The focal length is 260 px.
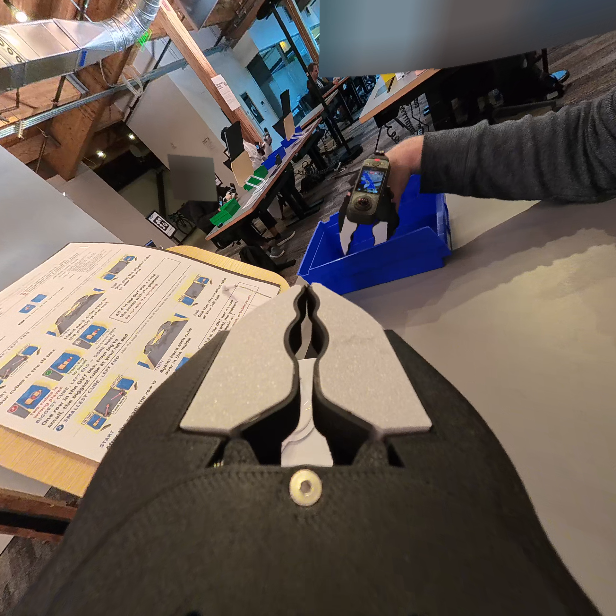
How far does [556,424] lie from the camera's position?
0.836 feet

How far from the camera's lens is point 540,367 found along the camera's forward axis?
292 millimetres

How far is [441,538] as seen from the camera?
43 mm

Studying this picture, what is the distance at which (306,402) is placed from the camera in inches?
17.69

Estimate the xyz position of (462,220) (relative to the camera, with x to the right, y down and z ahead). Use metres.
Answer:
(0.311, -0.177, 0.521)

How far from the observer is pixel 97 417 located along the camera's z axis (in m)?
0.281

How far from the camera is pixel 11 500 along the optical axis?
162.2 centimetres

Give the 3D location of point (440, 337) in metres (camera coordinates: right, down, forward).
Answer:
(0.198, 0.045, 0.388)

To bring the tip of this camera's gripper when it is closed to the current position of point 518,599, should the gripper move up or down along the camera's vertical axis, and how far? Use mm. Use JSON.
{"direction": "down", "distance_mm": 53}

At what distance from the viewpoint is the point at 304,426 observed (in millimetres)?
417

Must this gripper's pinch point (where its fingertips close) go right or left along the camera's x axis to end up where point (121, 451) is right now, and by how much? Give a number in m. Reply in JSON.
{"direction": "left", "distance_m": 0.042}

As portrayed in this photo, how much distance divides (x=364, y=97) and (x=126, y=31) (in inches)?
150.13

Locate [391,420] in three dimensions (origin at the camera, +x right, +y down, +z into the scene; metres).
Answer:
(0.021, 0.028, 0.065)

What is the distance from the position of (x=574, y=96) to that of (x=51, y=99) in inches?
240.68

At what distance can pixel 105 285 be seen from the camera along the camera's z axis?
387 millimetres

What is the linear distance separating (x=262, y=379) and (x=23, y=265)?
4735 mm

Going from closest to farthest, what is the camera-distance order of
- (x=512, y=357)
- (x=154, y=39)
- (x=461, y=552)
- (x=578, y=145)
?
(x=461, y=552), (x=512, y=357), (x=578, y=145), (x=154, y=39)

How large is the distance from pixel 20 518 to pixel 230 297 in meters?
1.711

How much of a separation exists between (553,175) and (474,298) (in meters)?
0.206

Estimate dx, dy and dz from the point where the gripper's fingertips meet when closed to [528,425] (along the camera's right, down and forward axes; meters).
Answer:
(0.228, 0.132, 0.125)

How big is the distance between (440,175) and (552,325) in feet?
0.907

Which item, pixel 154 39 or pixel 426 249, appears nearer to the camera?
pixel 426 249

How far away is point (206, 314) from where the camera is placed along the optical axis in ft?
1.224

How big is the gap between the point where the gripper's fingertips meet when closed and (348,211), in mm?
278

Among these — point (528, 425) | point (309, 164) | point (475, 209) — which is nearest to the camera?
point (528, 425)

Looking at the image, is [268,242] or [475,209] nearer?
[475,209]

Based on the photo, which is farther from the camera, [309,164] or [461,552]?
[309,164]
